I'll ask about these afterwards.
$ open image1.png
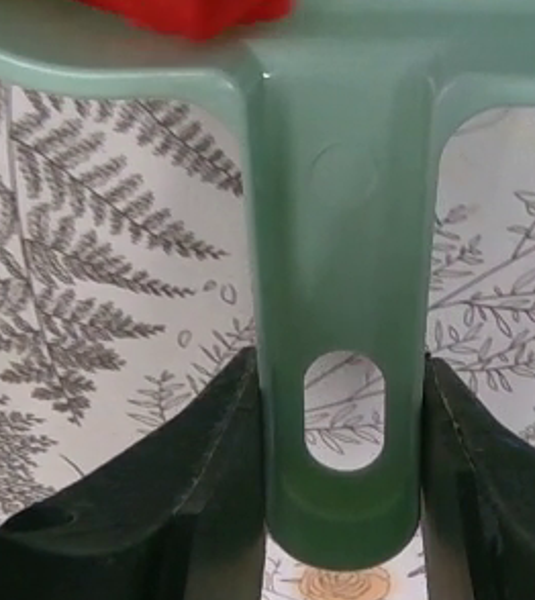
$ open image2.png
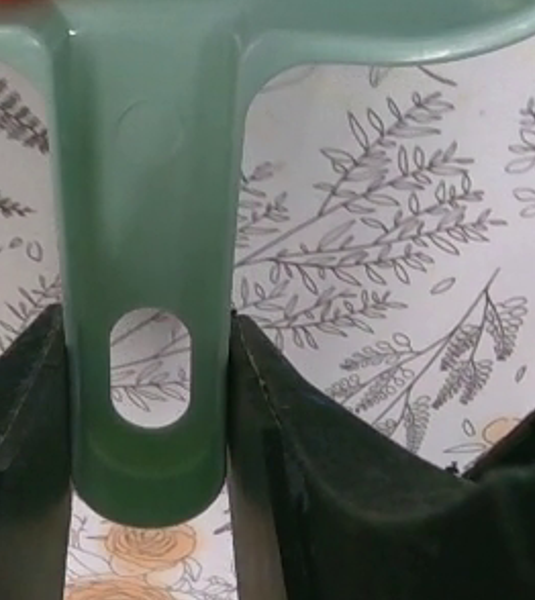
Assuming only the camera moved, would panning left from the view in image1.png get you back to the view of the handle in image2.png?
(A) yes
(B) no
(B) no

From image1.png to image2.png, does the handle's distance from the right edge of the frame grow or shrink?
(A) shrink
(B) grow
(B) grow

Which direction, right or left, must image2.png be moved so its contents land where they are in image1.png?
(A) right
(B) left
(A) right

